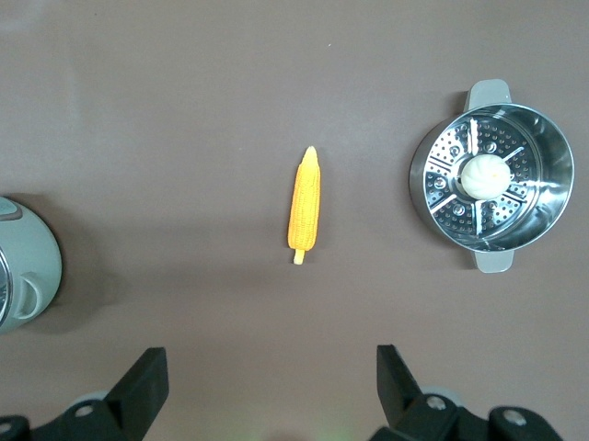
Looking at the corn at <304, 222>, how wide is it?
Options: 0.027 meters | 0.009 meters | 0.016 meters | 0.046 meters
0.046 meters
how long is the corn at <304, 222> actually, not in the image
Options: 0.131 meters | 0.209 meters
0.209 meters
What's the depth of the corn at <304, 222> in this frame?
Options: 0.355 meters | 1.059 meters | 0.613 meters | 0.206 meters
0.613 meters
